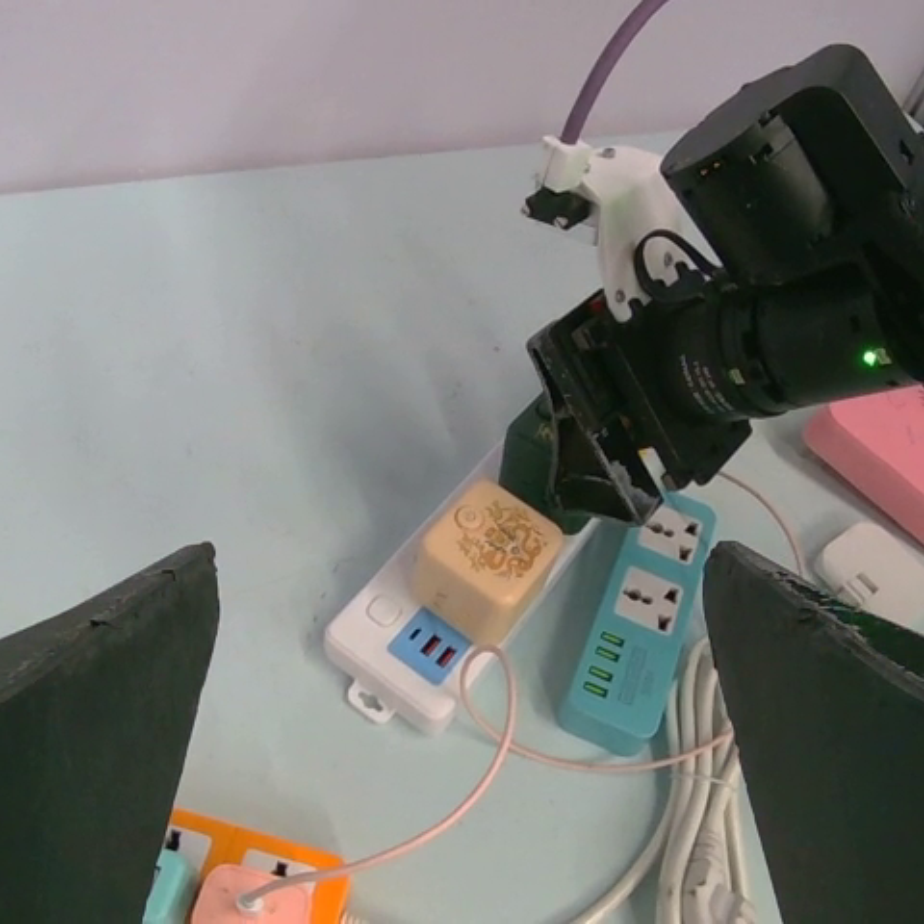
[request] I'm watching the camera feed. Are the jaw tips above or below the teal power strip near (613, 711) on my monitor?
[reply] Above
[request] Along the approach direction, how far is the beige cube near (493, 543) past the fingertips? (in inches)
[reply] Approx. 5.9 inches
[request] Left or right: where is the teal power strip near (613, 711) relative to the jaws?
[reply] Right
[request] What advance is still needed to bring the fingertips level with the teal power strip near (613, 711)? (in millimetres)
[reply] Approx. 95 millimetres
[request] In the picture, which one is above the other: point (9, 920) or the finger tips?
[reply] The finger tips
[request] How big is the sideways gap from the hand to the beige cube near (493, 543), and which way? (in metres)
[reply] 0.014 metres to the right
